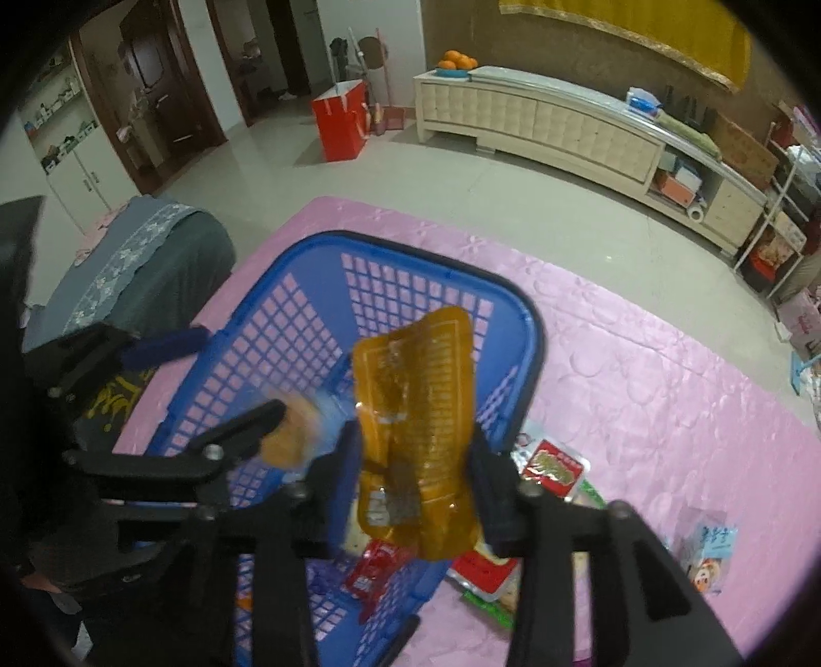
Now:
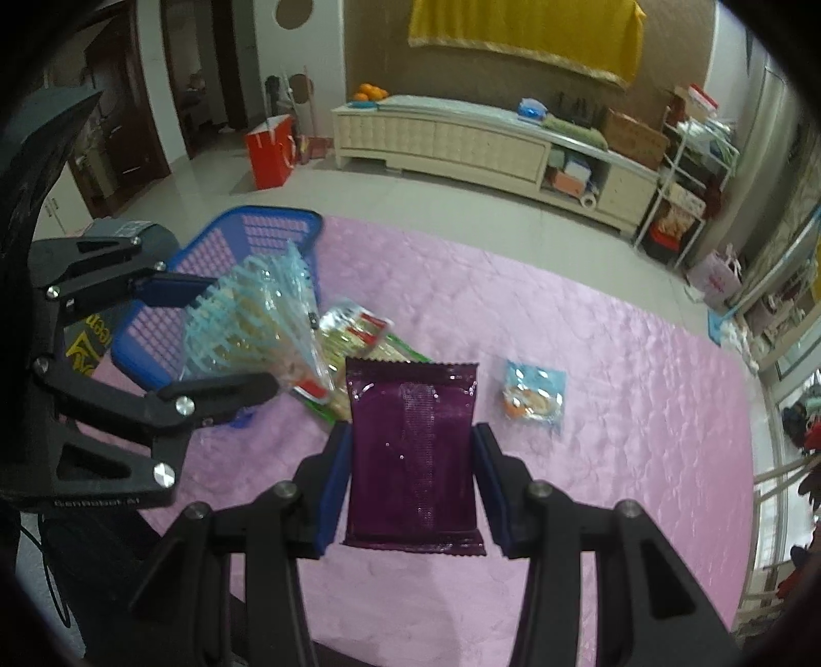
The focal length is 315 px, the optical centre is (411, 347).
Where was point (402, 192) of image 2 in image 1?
[498, 177]
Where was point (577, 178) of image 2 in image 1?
[687, 187]
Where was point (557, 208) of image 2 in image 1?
[662, 215]
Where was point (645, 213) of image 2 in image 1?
[748, 236]
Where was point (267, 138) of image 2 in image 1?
[337, 104]
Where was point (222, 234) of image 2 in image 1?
[299, 286]
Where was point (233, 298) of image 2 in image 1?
moved
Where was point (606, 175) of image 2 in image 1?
[716, 188]
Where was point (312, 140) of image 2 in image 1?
[388, 110]
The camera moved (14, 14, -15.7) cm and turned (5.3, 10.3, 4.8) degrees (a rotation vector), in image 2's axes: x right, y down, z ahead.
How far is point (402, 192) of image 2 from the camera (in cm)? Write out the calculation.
Match in image 1: (498, 177)
Lens distortion: too large to triangulate
Depth by eye ≈ 142.7 cm
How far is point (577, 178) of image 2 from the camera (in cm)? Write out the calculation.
Match in image 1: (687, 187)
Lens distortion: too large to triangulate
Depth by eye ≈ 123.0 cm
